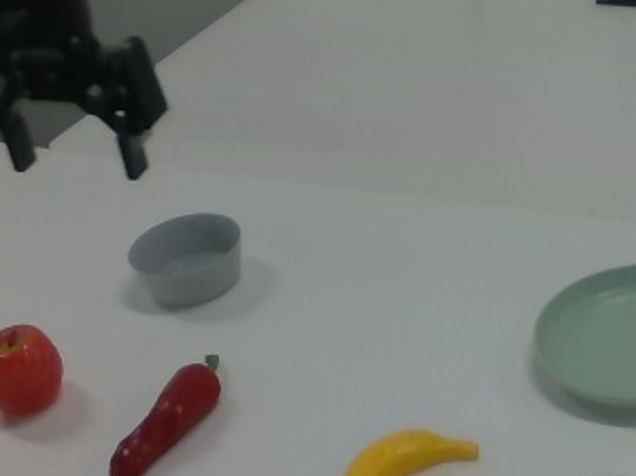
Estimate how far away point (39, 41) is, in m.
0.851
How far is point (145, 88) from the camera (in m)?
0.890
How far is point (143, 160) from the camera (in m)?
0.925
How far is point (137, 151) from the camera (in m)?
0.919
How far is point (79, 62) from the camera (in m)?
0.878
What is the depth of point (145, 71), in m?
0.890
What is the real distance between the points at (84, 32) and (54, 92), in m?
0.054
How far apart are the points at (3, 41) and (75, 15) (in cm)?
5.0
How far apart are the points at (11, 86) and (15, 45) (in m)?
0.055
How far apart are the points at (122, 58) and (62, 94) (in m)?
0.063
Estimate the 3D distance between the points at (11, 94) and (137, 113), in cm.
9.3
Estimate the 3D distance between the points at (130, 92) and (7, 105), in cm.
9.9
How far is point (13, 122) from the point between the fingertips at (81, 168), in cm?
5.8
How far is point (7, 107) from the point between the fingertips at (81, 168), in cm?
7.0
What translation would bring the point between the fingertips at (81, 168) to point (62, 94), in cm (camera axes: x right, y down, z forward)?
0.1, -4.8, -5.2
